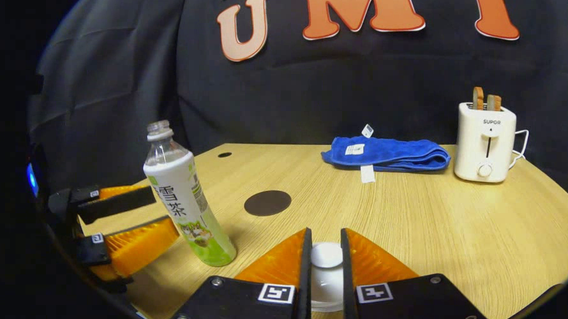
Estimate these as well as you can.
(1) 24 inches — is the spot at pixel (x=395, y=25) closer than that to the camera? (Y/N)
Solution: Y
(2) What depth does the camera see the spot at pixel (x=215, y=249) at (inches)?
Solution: Approx. 8.6 inches
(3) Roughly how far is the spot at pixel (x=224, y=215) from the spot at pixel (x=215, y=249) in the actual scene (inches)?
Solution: Approx. 5.9 inches
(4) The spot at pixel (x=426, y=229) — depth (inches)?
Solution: Approx. 8.7 inches
